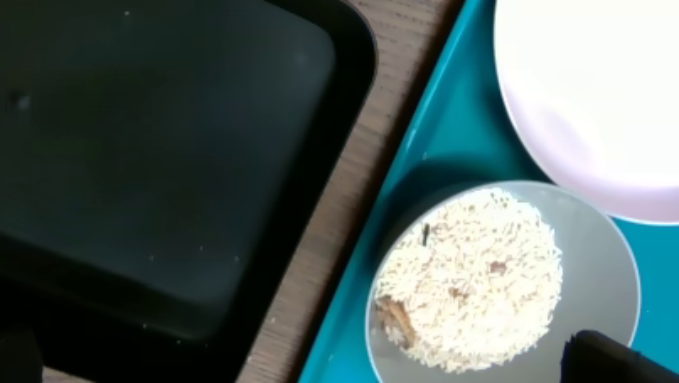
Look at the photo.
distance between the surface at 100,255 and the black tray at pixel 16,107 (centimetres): 8
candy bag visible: no
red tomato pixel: not found
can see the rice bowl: yes
